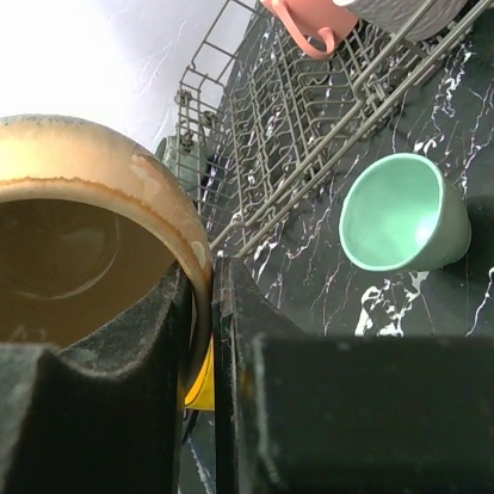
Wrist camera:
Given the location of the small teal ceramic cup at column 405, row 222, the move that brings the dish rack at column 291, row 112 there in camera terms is 56 millimetres right, 138 millimetres down and 252 millimetres back.
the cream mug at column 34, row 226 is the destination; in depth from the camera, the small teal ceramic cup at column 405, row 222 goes closer
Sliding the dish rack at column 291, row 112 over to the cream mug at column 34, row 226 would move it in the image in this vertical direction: down.
